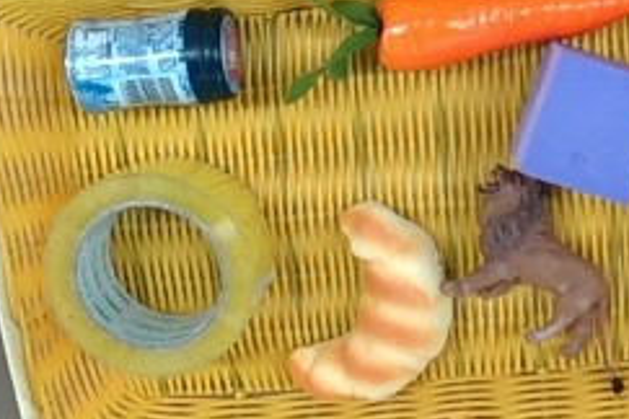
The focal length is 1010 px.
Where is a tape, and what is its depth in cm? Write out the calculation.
Position in the image: (138, 337)
Edges: (48, 299), (274, 243)
Size in pixels = √((274 - 48)² + (299 - 243)²) = 233 px
True size ≈ 12.1 cm
Depth = focal length × true size / size in pixels = 1010 × 12.1 / 233 = 52.5 cm
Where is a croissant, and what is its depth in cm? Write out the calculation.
Position in the image: (402, 322)
Edges: (349, 396), (413, 224)
Size in pixels = √((413 - 349)² + (396 - 224)²) = 184 px
True size ≈ 10.5 cm
Depth = focal length × true size / size in pixels = 1010 × 10.5 / 184 = 57.6 cm
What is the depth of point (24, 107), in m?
0.534
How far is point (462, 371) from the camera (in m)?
0.579
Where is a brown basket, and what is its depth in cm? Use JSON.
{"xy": [500, 415], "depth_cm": 56.1}
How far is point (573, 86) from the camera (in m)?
0.490
